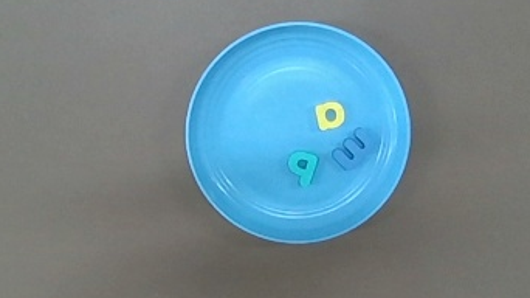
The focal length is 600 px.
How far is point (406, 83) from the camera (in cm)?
54.1
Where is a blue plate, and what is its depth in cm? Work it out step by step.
Location: (296, 126)
Edge pixels: (186, 132), (409, 132)
Size in pixels = 409 - 186 = 223 px
Real size ≈ 19.5 cm
Distance = focal length * real size / size in pixels = 600 * 19.5 / 223 = 52.5 cm
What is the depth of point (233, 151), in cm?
54.3
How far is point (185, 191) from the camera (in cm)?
56.0
